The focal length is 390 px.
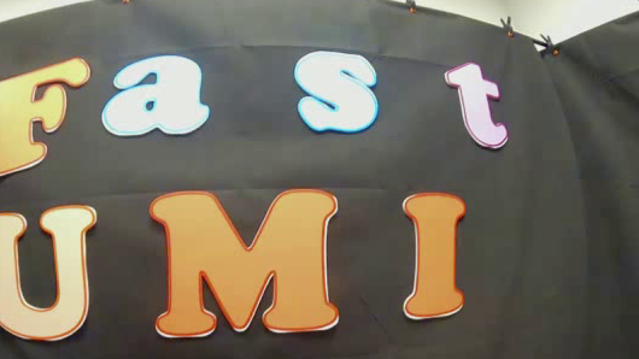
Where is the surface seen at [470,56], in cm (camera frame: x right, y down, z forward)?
(44.6, -44.2, 102.9)

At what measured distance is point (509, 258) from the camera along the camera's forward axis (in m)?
0.840

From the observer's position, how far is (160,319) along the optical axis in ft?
2.116

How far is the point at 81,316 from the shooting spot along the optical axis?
2.022 feet

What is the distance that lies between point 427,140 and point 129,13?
0.833m

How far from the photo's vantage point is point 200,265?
69.5cm

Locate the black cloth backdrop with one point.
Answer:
(628, 255)

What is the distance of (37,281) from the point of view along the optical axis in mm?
620

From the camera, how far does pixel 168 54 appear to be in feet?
2.750

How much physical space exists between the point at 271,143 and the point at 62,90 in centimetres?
53.0

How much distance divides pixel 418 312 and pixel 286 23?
0.841 m

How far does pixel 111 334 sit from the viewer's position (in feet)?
2.021

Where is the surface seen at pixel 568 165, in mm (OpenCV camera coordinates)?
(740, -103, 983)

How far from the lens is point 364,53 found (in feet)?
3.067

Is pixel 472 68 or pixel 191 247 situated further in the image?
pixel 472 68

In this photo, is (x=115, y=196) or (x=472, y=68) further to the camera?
(x=472, y=68)

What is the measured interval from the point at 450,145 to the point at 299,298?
54.0cm

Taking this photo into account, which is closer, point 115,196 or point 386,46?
point 115,196
